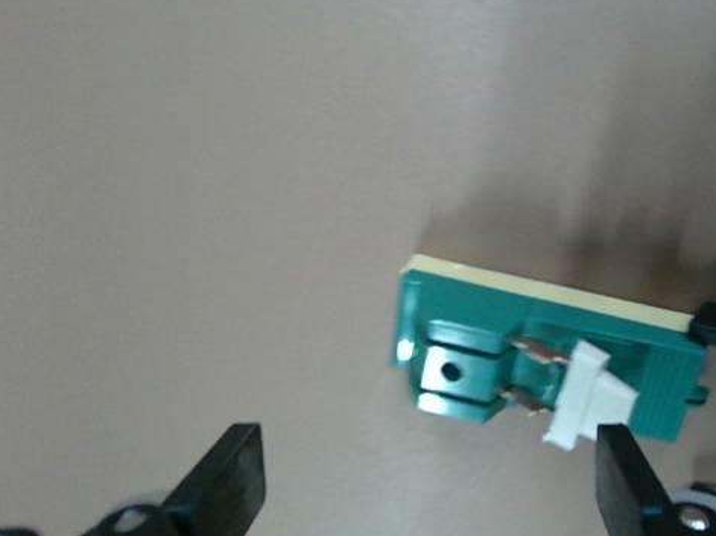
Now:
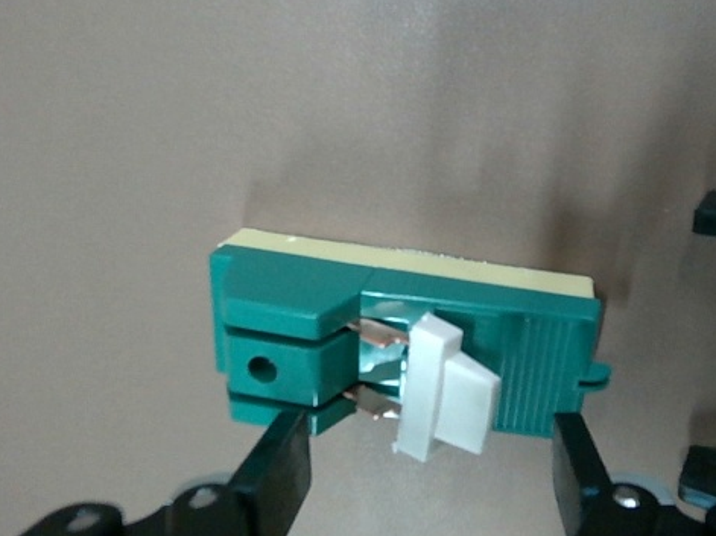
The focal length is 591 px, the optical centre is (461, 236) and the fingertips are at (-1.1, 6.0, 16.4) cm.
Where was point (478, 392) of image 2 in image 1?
[619, 403]
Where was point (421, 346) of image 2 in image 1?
[580, 366]
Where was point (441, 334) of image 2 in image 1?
[596, 358]
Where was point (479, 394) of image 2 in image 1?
[620, 404]
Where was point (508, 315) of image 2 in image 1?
[639, 345]
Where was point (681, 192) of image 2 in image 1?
out of view
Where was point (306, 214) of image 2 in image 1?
[470, 247]
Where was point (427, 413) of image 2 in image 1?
[577, 414]
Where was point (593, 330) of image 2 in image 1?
[701, 361]
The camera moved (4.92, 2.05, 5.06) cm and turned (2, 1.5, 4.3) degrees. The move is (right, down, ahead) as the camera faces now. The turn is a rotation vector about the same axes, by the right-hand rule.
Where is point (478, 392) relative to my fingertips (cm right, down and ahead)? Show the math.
In image 1: (619, 403)
Lens distortion: small
Corrected for the turn = (619, 403) rotated by (-2, -1.5, -4.3) degrees = (617, 412)
Parallax in x = 617 - 478 = 139 px
Pixels from centre = 617 - 461 = 156 px
Depth = (focal length * move right - pixels from centre * move ahead) / parallax = (591 * 4.92 - 156 * 5.06) / 139 = (2907.72 - 789.36) / 139 = 2118.36 / 139 = 15.2 cm
Right of the camera = (x - centre x) * depth / focal length = (478 - 461) * 15.2 / 591 = 0.4 cm
Down from the camera = (y - centre y) * depth / focal length = (392 - 236) * 15.2 / 591 = 4.0 cm
Offset = (right, down, depth) - fingertips = (0.4, 4.0, 15.2) - (-1.1, 6.0, 16.4) = (1.5, -2.0, -1.2) cm
If I closed now, would that point be between the fingertips? no
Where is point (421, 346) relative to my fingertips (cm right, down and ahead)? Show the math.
In image 1: (580, 366)
Lens distortion: small
Corrected for the turn = (580, 366) rotated by (-2, -1.5, -4.3) degrees = (575, 378)
Parallax in x = 575 - 421 = 154 px
Pixels from centre = 575 - 461 = 114 px
Depth = (focal length * move right - pixels from centre * move ahead) / parallax = (591 * 4.92 - 114 * 5.06) / 154 = (2907.72 - 576.84) / 154 = 2330.88 / 154 = 15.1 cm
Right of the camera = (x - centre x) * depth / focal length = (421 - 461) * 15.1 / 591 = -1.0 cm
Down from the camera = (y - centre y) * depth / focal length = (346 - 236) * 15.1 / 591 = 2.8 cm
Offset = (right, down, depth) - fingertips = (-1.0, 2.8, 15.1) - (-1.1, 6.0, 16.4) = (0.1, -3.2, -1.3) cm
If I closed now, would that point be between the fingertips? no
